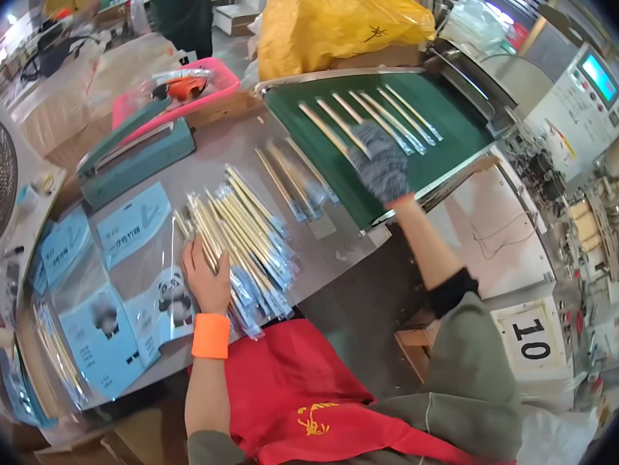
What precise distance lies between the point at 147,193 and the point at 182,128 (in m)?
0.17

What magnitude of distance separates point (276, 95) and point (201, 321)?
476mm

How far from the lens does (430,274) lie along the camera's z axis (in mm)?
341

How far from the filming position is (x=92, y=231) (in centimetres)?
37.3

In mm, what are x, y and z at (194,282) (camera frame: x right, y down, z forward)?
(-191, 85, 358)

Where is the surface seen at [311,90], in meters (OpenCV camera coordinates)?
(0.007, -0.329, 0.486)

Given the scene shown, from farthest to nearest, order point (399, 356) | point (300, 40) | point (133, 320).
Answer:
point (399, 356) > point (300, 40) > point (133, 320)

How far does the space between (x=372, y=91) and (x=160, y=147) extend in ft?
1.78

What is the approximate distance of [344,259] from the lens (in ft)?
1.57

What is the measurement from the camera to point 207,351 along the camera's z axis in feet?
1.01

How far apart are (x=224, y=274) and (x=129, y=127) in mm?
347

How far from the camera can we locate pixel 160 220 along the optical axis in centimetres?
41.8

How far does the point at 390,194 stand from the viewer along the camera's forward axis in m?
0.34

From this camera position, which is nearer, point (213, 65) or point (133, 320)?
point (133, 320)

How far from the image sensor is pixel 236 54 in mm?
1485

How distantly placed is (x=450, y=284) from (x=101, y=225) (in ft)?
4.25

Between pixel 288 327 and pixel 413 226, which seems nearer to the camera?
pixel 413 226

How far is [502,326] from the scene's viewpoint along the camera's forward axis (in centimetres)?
64.9

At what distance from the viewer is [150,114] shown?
34.8 cm

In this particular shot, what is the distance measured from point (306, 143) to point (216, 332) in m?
0.38

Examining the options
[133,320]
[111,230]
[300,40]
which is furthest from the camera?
[300,40]

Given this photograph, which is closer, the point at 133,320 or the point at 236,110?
the point at 133,320

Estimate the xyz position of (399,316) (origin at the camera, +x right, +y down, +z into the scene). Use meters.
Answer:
(0.408, 0.381, 0.975)
